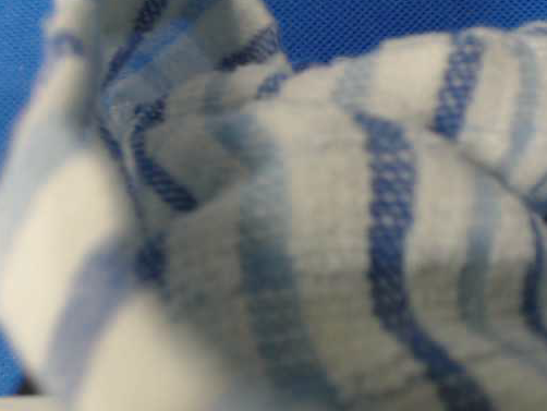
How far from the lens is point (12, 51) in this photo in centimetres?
16.7

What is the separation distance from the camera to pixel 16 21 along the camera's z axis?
0.167 m

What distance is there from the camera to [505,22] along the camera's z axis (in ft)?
0.567

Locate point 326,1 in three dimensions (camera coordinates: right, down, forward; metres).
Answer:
(0.013, -0.048, 0.170)

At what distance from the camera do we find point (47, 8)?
0.167 meters

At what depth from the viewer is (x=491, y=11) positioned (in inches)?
6.79

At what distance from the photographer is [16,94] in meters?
0.167

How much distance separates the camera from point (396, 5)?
6.74 inches

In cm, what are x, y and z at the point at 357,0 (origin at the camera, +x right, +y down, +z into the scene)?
(2.0, -4.9, 17.1)

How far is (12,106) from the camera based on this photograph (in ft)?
0.548

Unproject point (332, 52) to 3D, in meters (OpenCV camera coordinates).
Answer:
(0.014, -0.036, 0.170)

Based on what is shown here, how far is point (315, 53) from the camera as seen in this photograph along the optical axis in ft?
0.571
